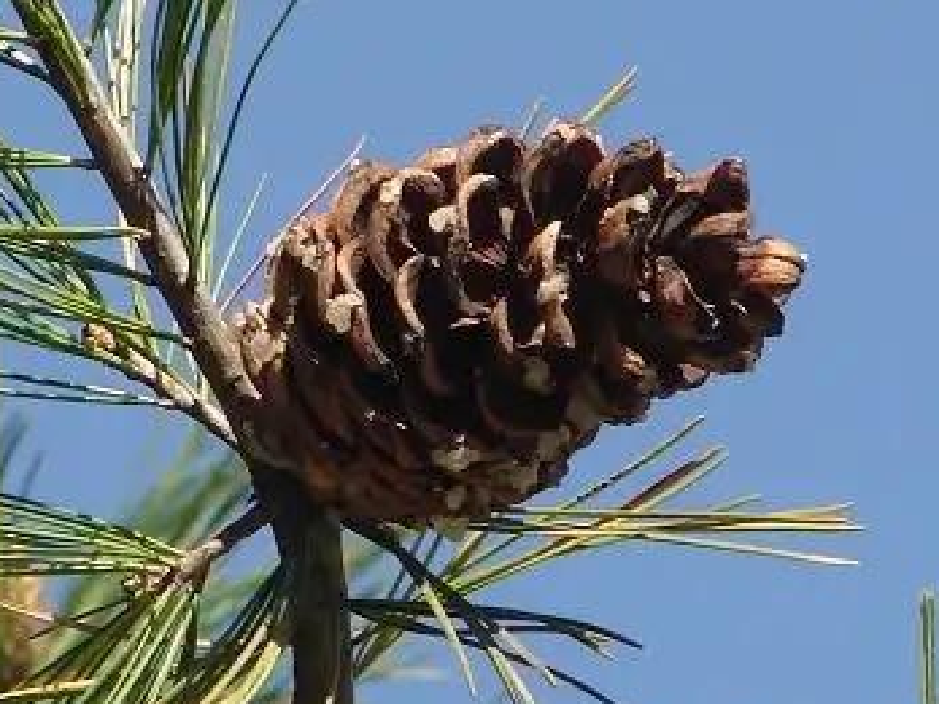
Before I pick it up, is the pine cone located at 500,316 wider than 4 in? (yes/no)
no
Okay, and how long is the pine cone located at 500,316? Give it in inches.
~3.7 in
